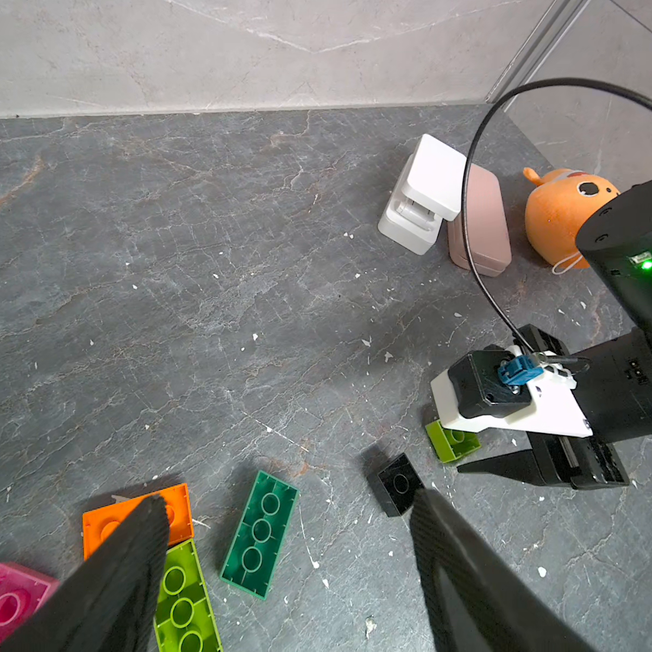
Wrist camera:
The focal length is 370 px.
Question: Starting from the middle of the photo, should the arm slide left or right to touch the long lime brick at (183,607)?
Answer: left

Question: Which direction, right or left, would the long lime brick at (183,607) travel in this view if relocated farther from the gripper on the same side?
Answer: left

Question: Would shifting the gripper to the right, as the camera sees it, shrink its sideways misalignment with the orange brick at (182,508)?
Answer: no

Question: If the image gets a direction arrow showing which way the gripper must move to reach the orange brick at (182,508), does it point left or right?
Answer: left

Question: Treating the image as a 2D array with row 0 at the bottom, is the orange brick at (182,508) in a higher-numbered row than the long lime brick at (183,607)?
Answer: yes

